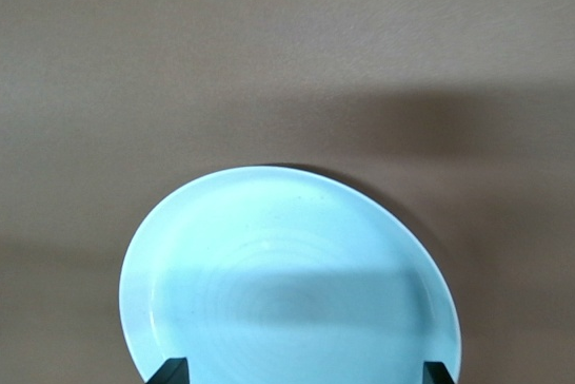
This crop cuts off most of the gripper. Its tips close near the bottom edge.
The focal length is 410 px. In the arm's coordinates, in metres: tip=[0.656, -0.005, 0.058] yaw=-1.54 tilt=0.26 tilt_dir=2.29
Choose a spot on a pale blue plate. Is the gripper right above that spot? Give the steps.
Pale blue plate: pixel (304, 306)
Going straight down, the gripper lands at: (337, 303)
Gap right in the picture ≈ -0.018 m
Gap up in the picture ≈ -0.003 m
Picture right, in the arm's axes = (cos(yaw), sin(yaw)) = (cos(-1.54), sin(-1.54)) = (0.031, -1.000)
Picture up, in the arm's axes = (-sin(yaw), cos(yaw)) = (1.000, 0.031)
Move = gap right · picture right + gap up · picture up = -0.018 · (0.031, -1.000) + (-0.003) · (1.000, 0.031) = (-0.004, 0.018) m
Goal = tip + move = (0.656, -0.005) + (-0.004, 0.018) = (0.652, 0.013) m
Length of the move = √((-0.004)² + 0.018²) = 0.018 m
Lined up (within 0.02 m)? 0.018 < 0.02, so yes
